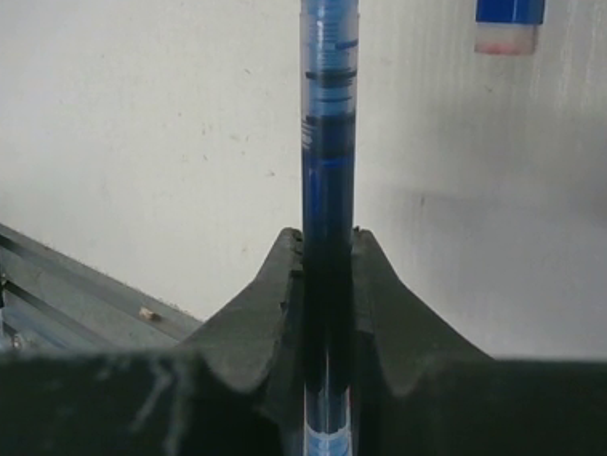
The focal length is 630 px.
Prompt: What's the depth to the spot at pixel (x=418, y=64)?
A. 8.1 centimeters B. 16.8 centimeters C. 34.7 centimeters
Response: B

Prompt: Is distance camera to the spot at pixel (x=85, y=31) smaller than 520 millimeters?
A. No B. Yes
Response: B

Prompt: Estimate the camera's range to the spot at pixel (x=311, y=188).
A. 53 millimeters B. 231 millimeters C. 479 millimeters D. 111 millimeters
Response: D

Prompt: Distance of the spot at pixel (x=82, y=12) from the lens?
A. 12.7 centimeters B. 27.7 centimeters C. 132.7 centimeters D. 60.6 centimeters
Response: B

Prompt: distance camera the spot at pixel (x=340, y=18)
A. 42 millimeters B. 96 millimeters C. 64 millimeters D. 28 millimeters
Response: B

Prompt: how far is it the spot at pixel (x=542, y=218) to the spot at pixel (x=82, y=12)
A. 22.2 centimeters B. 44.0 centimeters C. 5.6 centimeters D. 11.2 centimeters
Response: A

